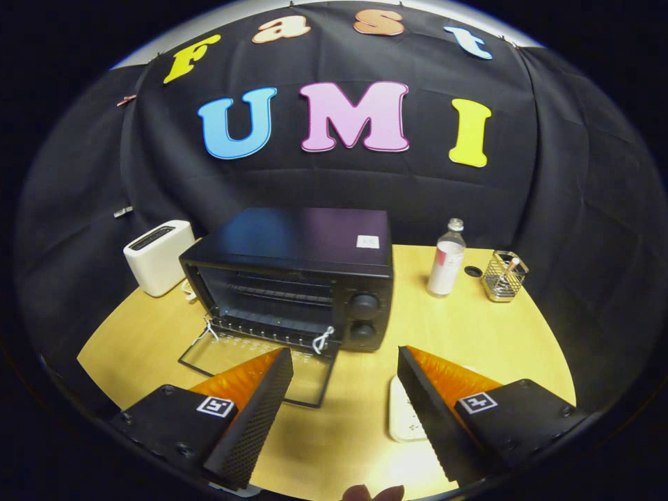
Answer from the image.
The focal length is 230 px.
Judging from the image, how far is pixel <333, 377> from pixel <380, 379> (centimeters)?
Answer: 7.6 cm.
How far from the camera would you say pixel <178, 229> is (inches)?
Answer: 20.8 in.
